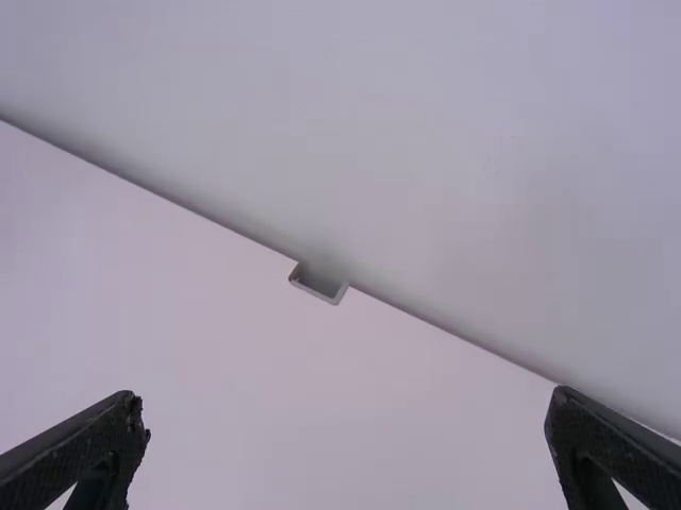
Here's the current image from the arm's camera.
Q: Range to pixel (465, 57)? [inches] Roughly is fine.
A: roughly 11 inches
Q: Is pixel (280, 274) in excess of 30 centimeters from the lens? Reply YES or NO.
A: YES
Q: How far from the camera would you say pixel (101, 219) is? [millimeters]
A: roughly 493 millimeters
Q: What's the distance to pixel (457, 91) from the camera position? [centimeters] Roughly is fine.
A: roughly 29 centimeters
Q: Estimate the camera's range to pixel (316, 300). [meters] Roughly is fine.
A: roughly 0.46 meters
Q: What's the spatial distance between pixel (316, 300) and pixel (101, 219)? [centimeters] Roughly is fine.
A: roughly 28 centimeters
